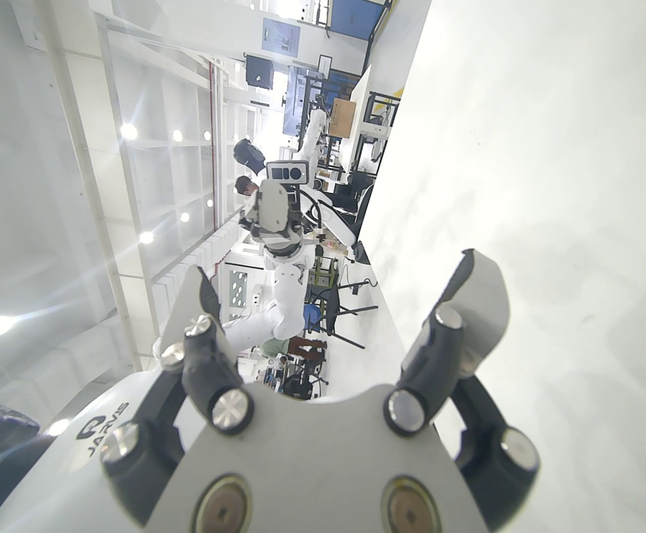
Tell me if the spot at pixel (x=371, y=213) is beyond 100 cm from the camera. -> Nope.
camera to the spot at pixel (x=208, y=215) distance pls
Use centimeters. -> 490.9 cm.
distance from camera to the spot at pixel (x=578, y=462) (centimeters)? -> 11.8 cm.
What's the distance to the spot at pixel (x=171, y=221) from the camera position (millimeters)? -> 3971 mm.
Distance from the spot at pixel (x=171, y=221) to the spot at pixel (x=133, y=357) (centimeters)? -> 224.6 cm.
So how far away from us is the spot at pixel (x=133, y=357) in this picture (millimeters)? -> 3491 mm.
